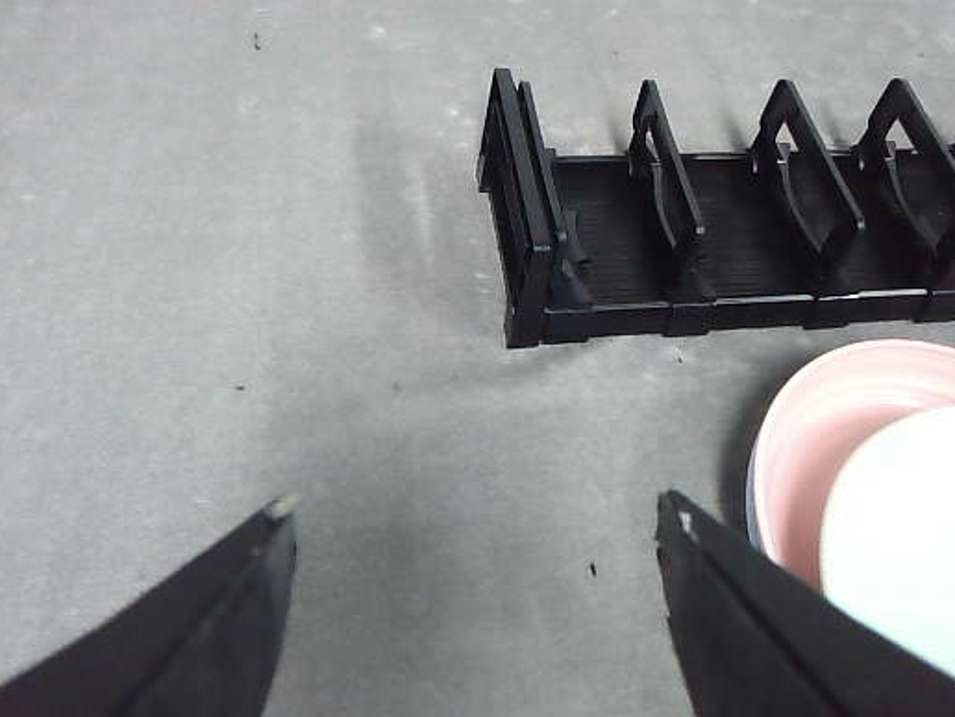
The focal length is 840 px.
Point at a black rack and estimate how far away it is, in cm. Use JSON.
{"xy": [761, 243], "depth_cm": 46.4}
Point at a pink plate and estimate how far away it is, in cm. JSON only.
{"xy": [817, 430], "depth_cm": 41.2}
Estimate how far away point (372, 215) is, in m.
0.460
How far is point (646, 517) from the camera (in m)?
0.379
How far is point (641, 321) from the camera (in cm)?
42.6
